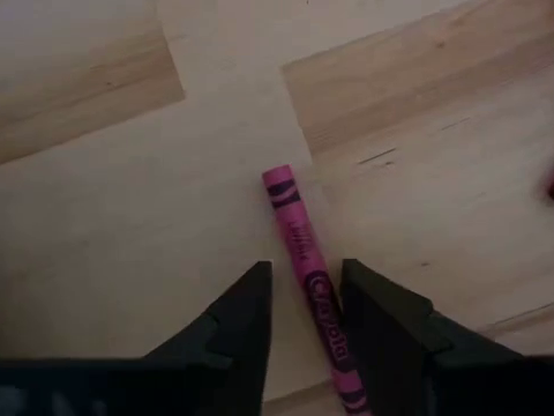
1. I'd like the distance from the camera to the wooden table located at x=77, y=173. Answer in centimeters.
Around 10.6 cm.
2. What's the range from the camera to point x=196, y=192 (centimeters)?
Around 10.6 cm.
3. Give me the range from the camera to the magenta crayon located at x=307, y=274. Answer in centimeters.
The depth is 10.1 cm.
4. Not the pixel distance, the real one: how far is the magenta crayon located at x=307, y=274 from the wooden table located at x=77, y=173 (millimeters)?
The distance is about 71 mm.
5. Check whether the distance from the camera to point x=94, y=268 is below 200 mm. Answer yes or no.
Yes
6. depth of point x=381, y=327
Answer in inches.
I'd estimate 2.9 in.
